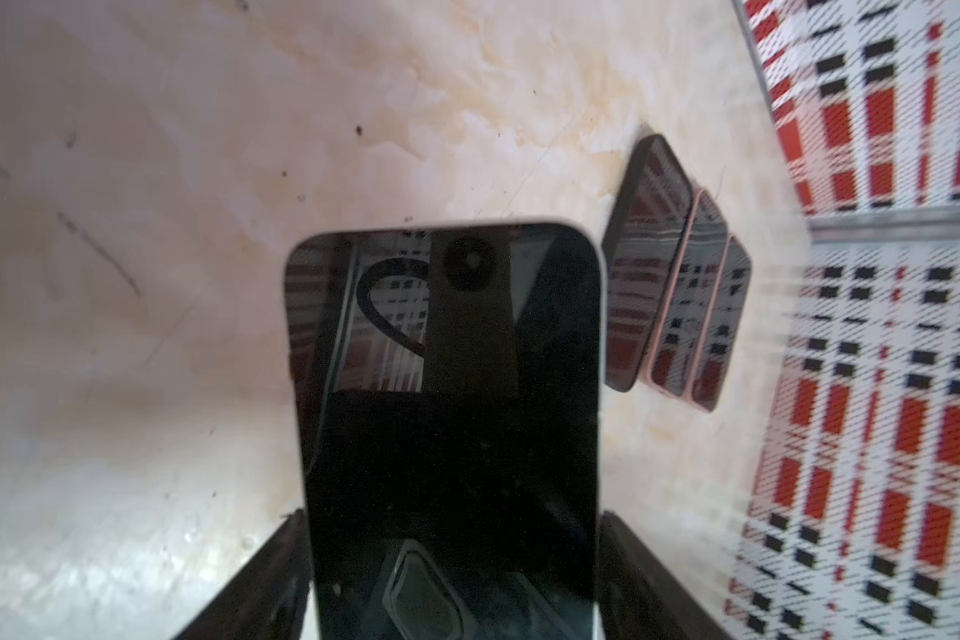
Sideways and up-down adjustment to point the claw at the phone @ [449, 400]? -> 0 centimeters to the left, then 3 centimeters up.
How far in front of the tool tip does the phone @ [449, 400] sit along the tool axis, ignoring sideways offset? -> 1 centimeter.
